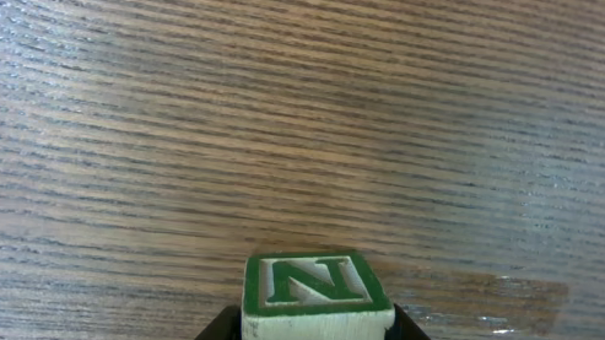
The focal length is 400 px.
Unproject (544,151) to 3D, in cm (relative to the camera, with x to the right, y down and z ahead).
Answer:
(6.5, -0.5, 10.5)

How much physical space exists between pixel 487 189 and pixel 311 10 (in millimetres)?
65

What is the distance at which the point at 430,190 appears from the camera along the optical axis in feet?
0.339

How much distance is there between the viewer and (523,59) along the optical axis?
0.099 metres

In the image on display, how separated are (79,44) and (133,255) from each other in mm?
50

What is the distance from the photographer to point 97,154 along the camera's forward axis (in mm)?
93

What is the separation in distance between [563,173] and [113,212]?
0.118m

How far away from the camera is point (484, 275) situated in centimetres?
11.0

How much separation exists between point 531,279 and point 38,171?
0.132 m

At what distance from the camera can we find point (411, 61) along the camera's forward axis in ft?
0.317

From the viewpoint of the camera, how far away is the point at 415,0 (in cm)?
9.4

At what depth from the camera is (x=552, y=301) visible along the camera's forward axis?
0.114 metres

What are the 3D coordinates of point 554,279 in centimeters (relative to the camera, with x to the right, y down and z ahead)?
(7.4, 3.2, 11.2)

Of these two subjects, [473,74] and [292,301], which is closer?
[292,301]

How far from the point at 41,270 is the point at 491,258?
11.7cm

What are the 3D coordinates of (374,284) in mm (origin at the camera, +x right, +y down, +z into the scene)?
(16, 25, 85)

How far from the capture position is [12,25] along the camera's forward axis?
0.087 meters

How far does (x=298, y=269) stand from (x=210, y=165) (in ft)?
0.106

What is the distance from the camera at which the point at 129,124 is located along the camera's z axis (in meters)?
0.093

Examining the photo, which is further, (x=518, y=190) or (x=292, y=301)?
(x=518, y=190)
